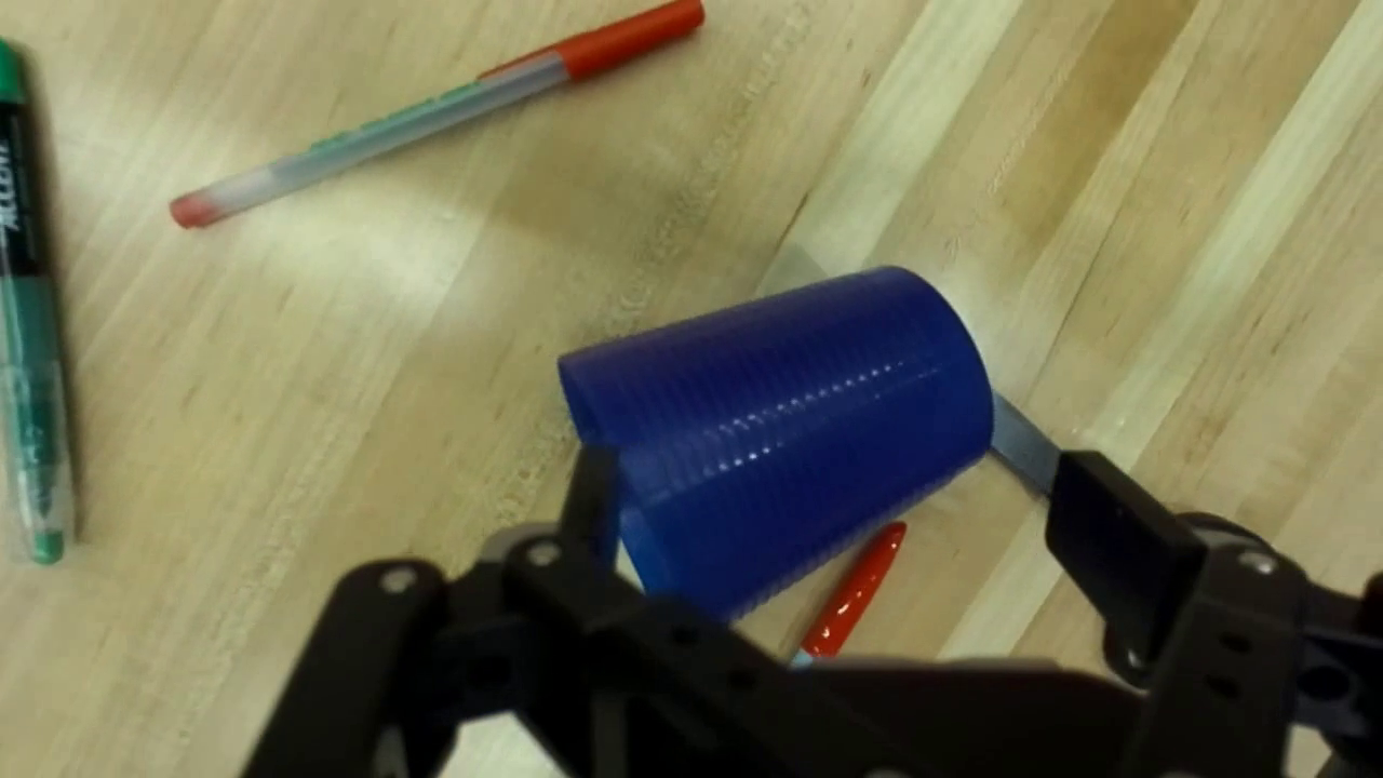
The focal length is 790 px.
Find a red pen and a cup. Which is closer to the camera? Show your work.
Red pen: pixel (431, 120), depth ≈ 21.6 cm
Cup: pixel (779, 421), depth ≈ 17.2 cm
Depths: 17.2 < 21.6
Closer to the camera: cup
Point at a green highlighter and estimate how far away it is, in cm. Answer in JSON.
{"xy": [32, 323], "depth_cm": 20.4}
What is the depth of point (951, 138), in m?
0.25
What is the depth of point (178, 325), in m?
0.22
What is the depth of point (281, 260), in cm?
22.1
